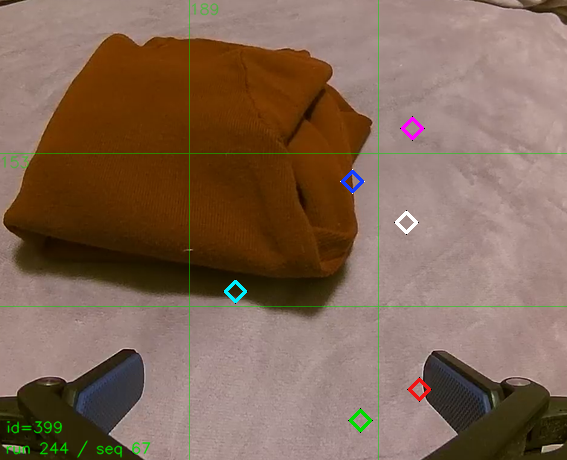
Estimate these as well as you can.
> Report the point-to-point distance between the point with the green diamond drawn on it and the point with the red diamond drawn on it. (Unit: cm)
About 4.2 cm, straight-line.
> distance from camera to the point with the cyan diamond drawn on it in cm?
28.7 cm.
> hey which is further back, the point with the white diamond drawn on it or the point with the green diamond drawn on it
The point with the white diamond drawn on it is more distant.
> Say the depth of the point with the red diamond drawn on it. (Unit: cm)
Close to 25.2 cm.
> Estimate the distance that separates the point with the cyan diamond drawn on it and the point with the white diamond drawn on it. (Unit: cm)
Somewhere around 13.8 cm.
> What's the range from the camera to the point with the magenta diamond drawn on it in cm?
Around 39.5 cm.
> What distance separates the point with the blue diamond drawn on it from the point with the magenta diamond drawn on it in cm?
Straight line: 10.7 cm.
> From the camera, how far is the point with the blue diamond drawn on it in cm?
Estimated at 33.3 cm.
